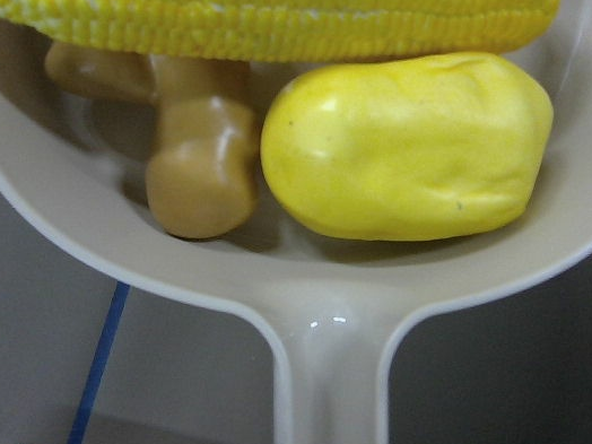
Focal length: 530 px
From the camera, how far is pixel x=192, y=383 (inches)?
About 14.5 in.
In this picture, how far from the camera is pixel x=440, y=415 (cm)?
Estimated at 38.1 cm.
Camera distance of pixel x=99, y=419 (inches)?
I'd estimate 14.2 in.
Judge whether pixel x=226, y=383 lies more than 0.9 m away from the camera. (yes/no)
No.
